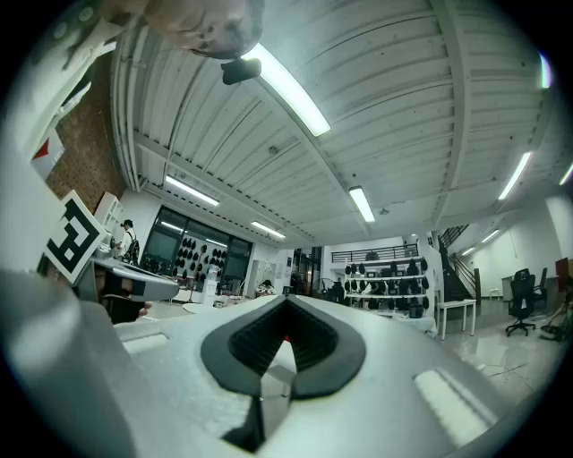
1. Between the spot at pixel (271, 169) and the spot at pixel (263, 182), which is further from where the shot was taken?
the spot at pixel (263, 182)
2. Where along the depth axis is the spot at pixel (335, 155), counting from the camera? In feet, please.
approx. 5.7 feet
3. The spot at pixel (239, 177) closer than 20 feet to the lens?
yes
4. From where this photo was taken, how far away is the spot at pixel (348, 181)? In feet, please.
approx. 7.1 feet
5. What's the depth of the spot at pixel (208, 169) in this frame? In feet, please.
approx. 7.4 feet
